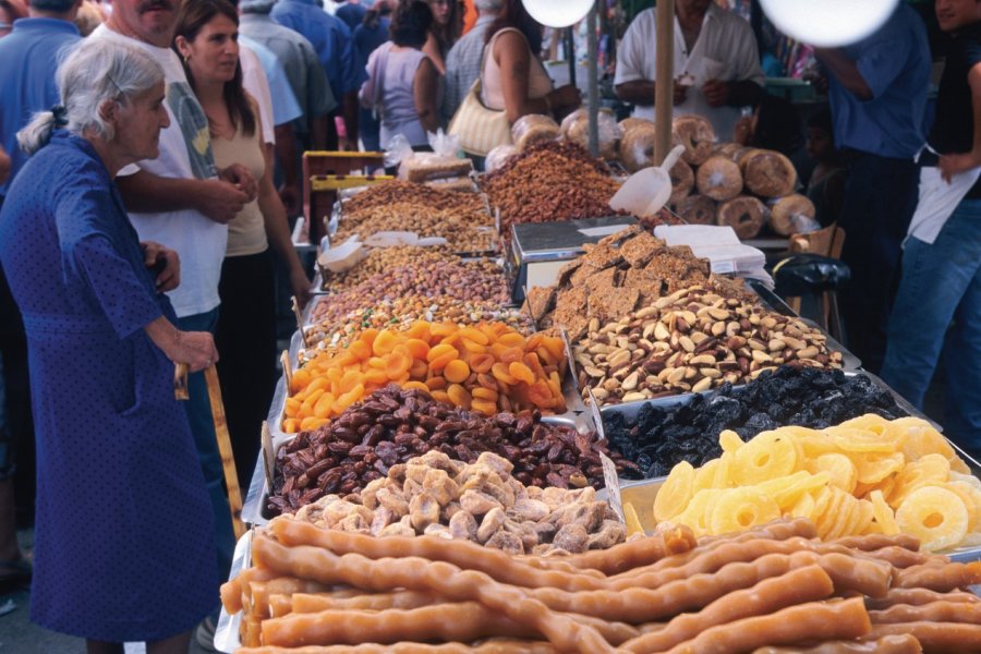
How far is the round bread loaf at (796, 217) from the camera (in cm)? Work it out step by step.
Opposite edges: (769, 223), (818, 223)
True size ≈ 24.9 cm
Apparent size = 818 − 769 = 49 px
Focal length ≈ 900 px
Depth = focal length × true size ÷ apparent size = 900 × 24.9 ÷ 49 = 457.3 cm
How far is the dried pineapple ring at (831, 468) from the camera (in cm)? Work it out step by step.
Opposite edges: (809, 460), (854, 489)
True size ≈ 10.6 cm
Apparent size = √((854 − 809)² + (489 − 460)²) = 54 px
Depth = focal length × true size ÷ apparent size = 900 × 10.6 ÷ 54 = 176.7 cm
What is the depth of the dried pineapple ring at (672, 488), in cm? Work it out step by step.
Opposite edges: (693, 466), (656, 521)
True size ≈ 13.6 cm
Apparent size = √((693 − 656)² + (521 − 466)²) = 66 px
Depth = focal length × true size ÷ apparent size = 900 × 13.6 ÷ 66 = 185.5 cm
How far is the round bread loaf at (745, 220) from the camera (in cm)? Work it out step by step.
Opposite edges: (717, 218), (768, 218)
True size ≈ 26.0 cm
Apparent size = 768 − 717 = 51 px
Depth = focal length × true size ÷ apparent size = 900 × 26.0 ÷ 51 = 458.8 cm
